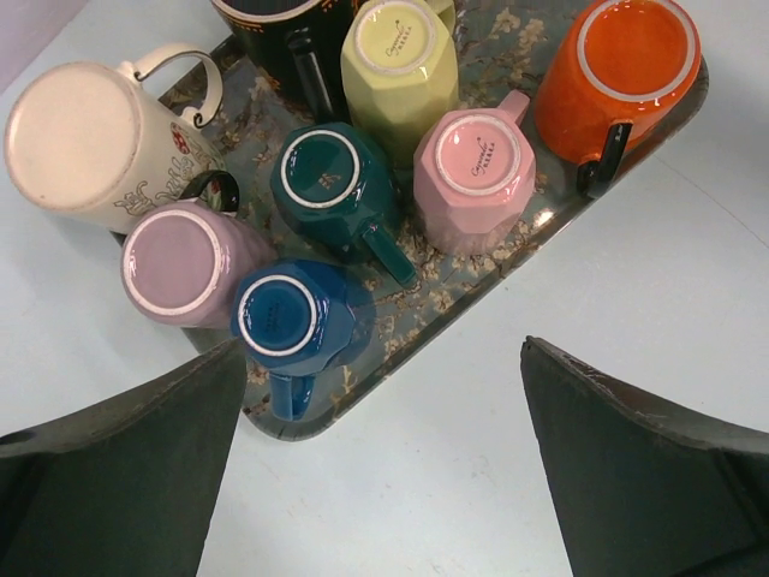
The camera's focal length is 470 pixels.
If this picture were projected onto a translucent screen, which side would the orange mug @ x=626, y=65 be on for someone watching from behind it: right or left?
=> left
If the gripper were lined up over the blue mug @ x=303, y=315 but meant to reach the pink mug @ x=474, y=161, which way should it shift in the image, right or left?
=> right
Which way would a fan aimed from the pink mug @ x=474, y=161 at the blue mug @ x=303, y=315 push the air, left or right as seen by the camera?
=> left
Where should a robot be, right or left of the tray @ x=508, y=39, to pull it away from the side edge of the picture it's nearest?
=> left
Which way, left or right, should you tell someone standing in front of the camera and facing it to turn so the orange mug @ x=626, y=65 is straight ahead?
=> left
